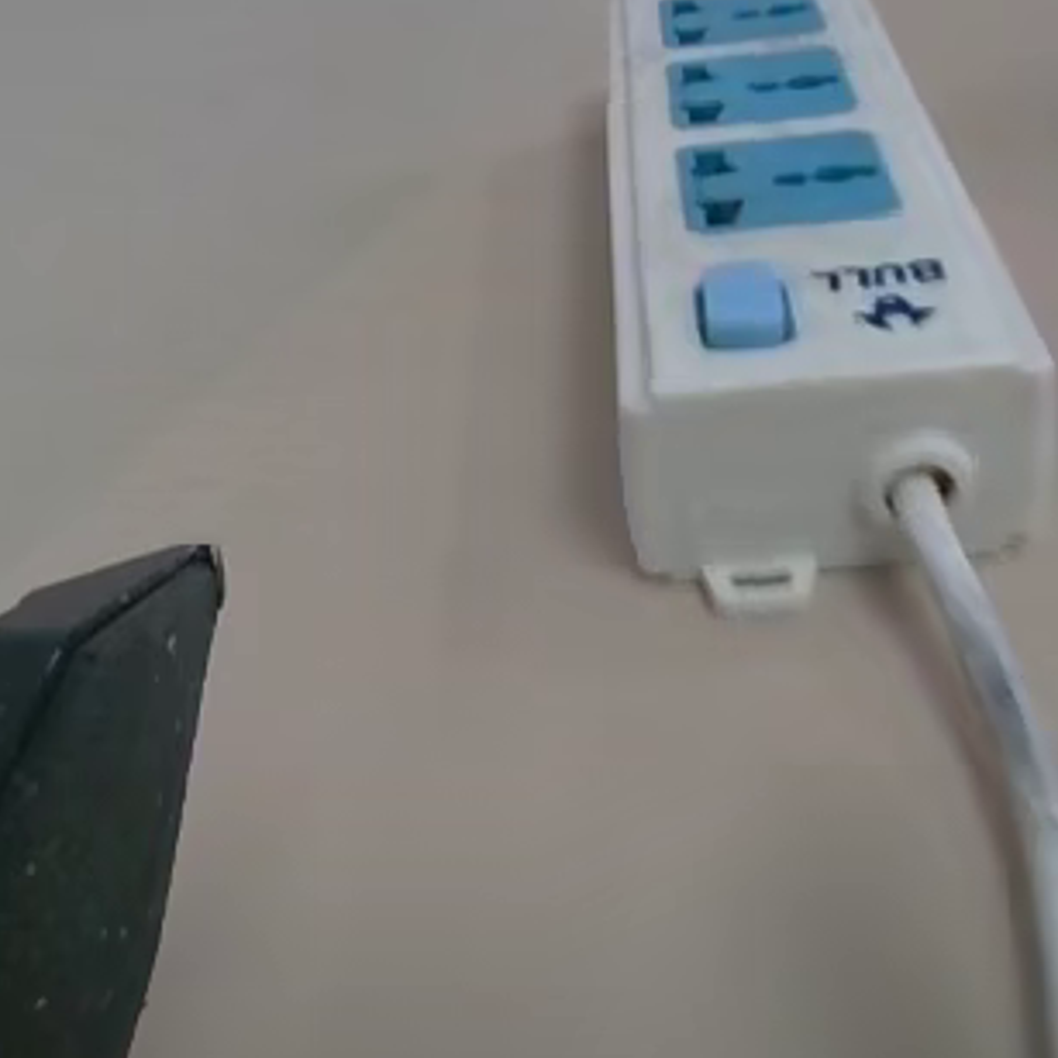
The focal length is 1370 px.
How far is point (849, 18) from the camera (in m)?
0.266
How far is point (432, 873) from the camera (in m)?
0.161
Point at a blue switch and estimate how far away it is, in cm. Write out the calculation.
Pixel: (746, 315)
Endpoints: (697, 306), (787, 306)
Size in pixels = 787 - 697 = 90 px
Physical size ≈ 1.2 cm
Depth = focal length × physical size / size in pixels = 1370 × 1.2 / 90 = 18.3 cm
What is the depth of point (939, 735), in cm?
16.8
